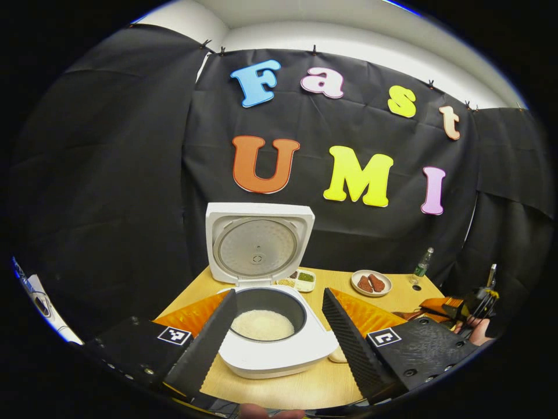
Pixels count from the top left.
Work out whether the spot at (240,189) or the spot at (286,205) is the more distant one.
the spot at (240,189)
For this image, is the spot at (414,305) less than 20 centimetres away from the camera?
no
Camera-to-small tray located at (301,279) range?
69.8 centimetres
